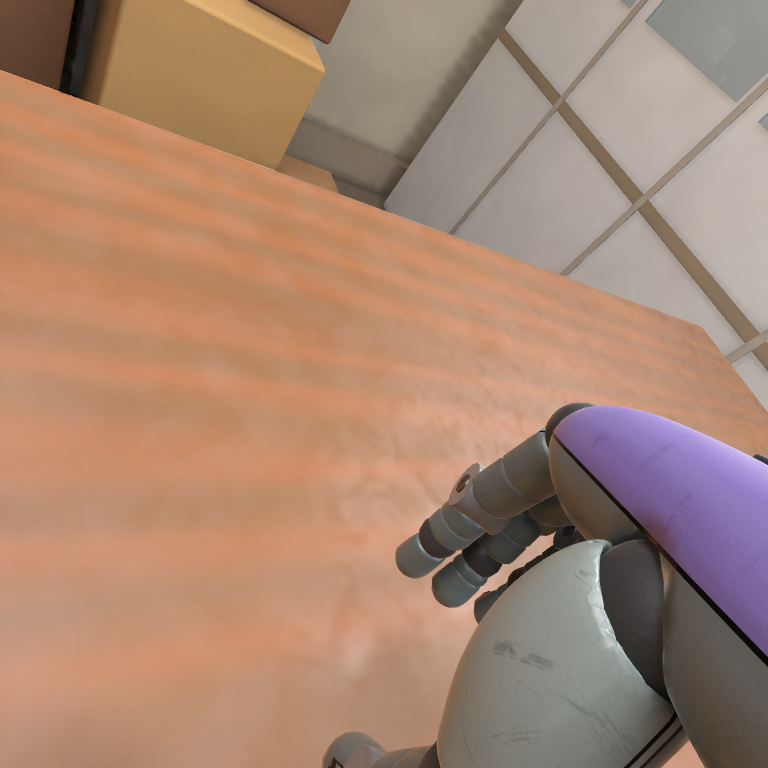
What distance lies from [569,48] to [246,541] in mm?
2235

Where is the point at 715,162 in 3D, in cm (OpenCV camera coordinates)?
(93.2, -62.3, 149.3)

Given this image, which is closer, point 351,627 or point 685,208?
point 351,627

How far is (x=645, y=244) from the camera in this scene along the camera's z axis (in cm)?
163.2

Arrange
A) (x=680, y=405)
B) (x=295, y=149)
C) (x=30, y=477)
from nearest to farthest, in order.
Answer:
(x=30, y=477), (x=680, y=405), (x=295, y=149)

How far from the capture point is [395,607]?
0.931 feet

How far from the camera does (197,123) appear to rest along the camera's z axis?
1.460 metres

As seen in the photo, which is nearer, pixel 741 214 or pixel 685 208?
pixel 741 214

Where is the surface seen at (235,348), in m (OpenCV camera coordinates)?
(-0.092, -0.022, 0.329)

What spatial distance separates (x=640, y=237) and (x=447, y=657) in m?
1.673

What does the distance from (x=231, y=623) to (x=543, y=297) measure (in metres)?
0.546

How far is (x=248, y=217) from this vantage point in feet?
1.367

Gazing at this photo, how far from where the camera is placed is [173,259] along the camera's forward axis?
344mm

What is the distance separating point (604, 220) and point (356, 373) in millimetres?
1649

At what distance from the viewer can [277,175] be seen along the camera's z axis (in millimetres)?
478

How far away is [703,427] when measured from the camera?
704 mm

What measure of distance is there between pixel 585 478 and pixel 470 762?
0.050 metres

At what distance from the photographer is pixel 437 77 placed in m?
2.473

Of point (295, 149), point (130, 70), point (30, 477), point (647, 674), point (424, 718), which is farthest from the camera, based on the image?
point (295, 149)

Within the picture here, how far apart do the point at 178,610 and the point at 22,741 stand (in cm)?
6.3

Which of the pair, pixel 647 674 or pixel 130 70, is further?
pixel 130 70

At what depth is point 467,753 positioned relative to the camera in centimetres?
8.0

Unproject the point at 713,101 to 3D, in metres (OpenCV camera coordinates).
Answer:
(0.939, -0.805, 1.512)
